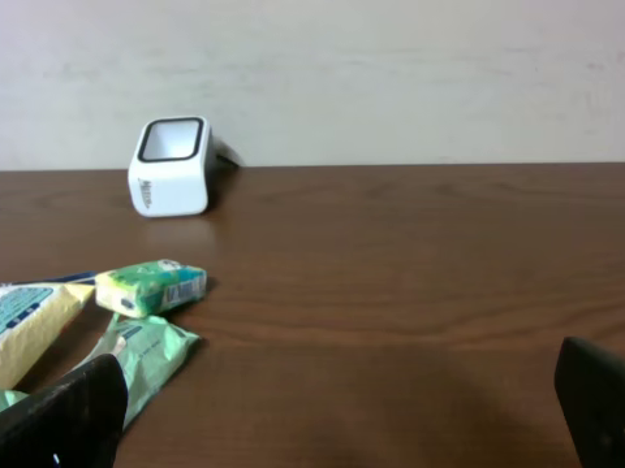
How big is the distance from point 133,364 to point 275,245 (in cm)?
19.6

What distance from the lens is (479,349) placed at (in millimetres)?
307

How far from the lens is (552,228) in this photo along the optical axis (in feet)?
1.424

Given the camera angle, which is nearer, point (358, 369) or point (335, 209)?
point (358, 369)

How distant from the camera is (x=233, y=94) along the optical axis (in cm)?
56.1

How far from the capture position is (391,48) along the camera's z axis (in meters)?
0.506

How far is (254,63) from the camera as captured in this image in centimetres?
53.6

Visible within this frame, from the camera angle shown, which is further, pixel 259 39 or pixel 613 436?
pixel 259 39

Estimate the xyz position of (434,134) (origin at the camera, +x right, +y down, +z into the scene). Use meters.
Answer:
(0.163, -0.133, 0.558)

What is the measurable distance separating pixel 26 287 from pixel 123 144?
1.131ft

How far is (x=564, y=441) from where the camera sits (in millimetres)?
243

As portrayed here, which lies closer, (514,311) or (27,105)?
(514,311)

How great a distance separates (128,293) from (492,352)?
10.69 inches

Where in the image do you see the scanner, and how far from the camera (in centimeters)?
[169, 165], 47.7 centimeters

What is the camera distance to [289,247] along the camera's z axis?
0.436m

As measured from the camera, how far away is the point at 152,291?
0.324 metres

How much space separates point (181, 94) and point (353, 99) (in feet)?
0.752

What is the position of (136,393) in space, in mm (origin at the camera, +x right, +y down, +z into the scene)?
(-113, 102, 275)
